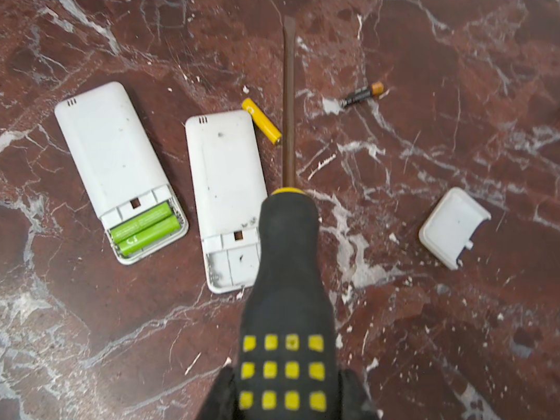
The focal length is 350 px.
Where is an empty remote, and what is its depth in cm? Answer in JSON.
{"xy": [226, 177], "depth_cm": 26.7}
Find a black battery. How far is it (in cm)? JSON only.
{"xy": [362, 95], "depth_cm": 31.3}
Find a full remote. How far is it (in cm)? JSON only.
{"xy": [115, 155], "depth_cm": 26.2}
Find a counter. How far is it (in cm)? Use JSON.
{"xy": [555, 356], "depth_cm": 27.1}
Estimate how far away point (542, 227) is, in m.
0.304
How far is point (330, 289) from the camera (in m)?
0.268
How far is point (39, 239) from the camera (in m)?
0.256
